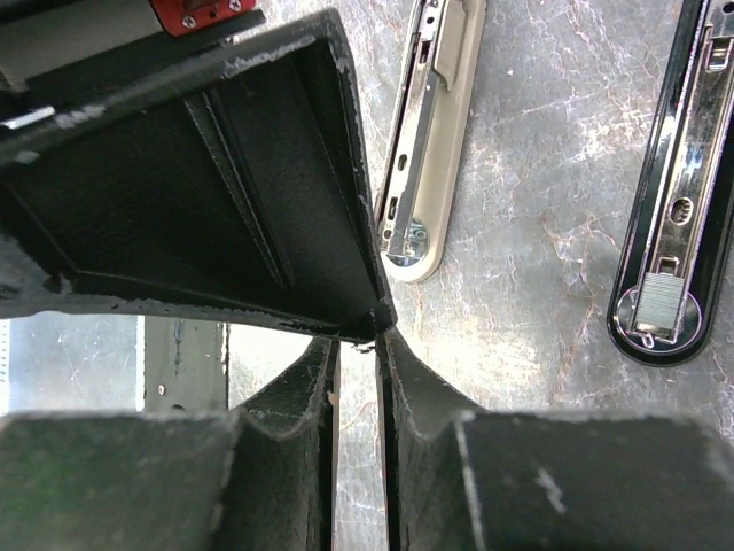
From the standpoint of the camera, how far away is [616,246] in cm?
19.5

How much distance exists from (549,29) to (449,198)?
0.303ft

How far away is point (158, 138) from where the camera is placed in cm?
7.5

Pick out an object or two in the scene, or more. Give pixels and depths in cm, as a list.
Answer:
- grey block (657,310): 16.1 cm

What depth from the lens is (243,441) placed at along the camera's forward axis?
0.038m

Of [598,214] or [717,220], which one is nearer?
[717,220]

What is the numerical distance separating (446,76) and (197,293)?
7.36 inches

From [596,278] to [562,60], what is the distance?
10.4 centimetres

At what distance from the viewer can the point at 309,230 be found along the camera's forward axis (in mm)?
99

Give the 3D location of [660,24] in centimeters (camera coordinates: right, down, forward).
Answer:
(12.5, -10.6, 18.8)

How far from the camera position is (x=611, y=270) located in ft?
0.644

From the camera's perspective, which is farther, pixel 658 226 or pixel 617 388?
pixel 617 388

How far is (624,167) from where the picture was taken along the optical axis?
0.637 ft

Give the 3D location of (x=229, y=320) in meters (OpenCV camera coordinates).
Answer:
(-0.029, 0.010, 0.096)

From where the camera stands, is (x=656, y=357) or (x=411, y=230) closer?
(x=656, y=357)

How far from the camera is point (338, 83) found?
7.7 cm

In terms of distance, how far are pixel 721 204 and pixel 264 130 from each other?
0.541ft

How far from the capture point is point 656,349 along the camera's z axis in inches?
7.02
